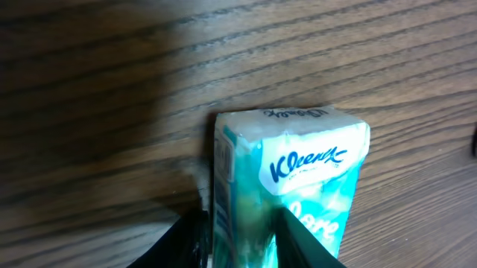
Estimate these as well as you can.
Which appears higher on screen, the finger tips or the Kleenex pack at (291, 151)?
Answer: The Kleenex pack at (291, 151).
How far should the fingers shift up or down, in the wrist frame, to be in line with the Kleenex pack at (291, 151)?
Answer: 3.5 cm up.
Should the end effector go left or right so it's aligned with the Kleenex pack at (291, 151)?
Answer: Right.
